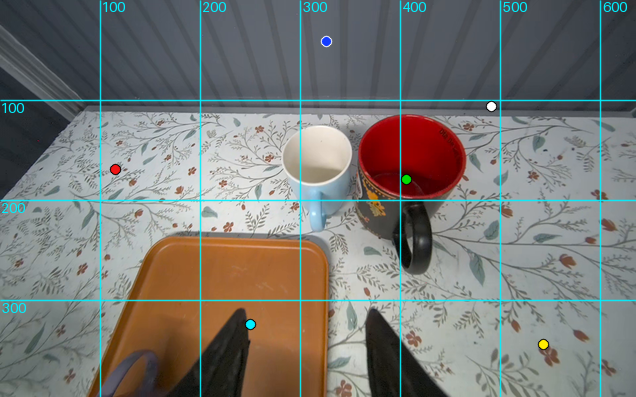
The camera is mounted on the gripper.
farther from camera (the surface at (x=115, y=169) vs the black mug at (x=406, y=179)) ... The surface at (x=115, y=169)
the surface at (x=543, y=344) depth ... 22.9 centimeters
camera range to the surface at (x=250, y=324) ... 27.2 centimeters
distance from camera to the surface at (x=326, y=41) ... 36.3 centimeters
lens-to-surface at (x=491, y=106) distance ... 40.1 centimeters
